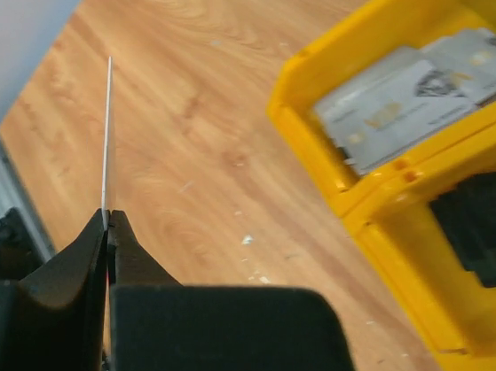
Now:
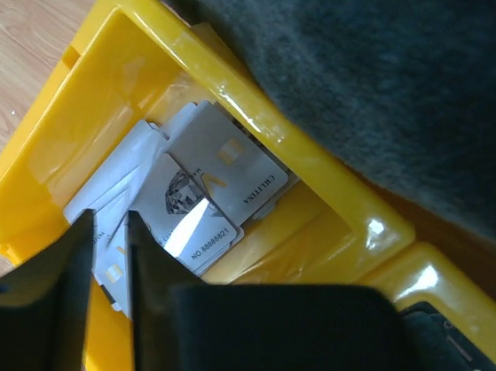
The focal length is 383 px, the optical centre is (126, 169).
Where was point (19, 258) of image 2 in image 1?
[290, 117]
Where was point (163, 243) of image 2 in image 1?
[406, 115]
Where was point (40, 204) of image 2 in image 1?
[318, 81]
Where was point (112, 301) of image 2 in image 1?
[347, 157]
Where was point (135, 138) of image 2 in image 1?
[395, 55]
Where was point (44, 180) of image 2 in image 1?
[341, 56]
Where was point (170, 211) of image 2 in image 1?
[418, 94]
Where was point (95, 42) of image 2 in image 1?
out of view
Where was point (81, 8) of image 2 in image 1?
out of view
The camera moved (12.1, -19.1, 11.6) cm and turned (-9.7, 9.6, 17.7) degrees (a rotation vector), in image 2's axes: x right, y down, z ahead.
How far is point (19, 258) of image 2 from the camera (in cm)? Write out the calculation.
Match in image 1: (290, 117)
Lens distortion: small
Without the rotation = (290, 117) rotated by (9.7, -9.6, -17.7) degrees = (192, 16)
Disparity in y = 16 − 258 = -242 px
Pixels from centre = 16 − 169 = -153 px
Depth = (focal length × move down − pixels from centre × move ahead) ÷ disparity = (383 × (-19.1) − (-153) × 11.6) ÷ (-242) = (-7315.3 − (-1774.8)) ÷ (-242) = -5540.5 ÷ (-242) = 22.9 cm
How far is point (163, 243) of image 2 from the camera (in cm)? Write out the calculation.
Match in image 1: (406, 115)
Lens distortion: small
Without the rotation = (406, 115) rotated by (9.7, -9.6, -17.7) degrees = (293, -15)
Disparity in y = -15 − 243 = -258 px
Pixels from centre = -15 − 169 = -184 px
Depth = (focal length × move down − pixels from centre × move ahead) ÷ disparity = (383 × (-19.1) − (-184) × 11.6) ÷ (-258) = (-7315.3 − (-2134.4)) ÷ (-258) = -5180.9 ÷ (-258) = 20.1 cm
